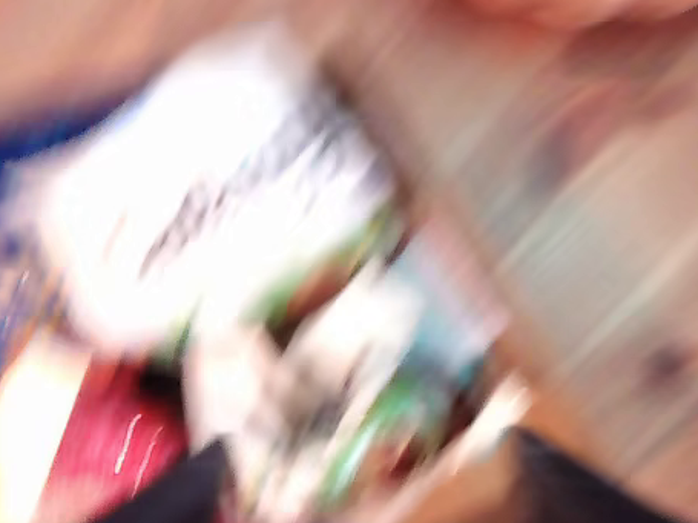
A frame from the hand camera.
<question>does the spot at (321, 477) sit closer to the lens than the spot at (681, 204) does
(Y/N)</question>
<answer>Y</answer>
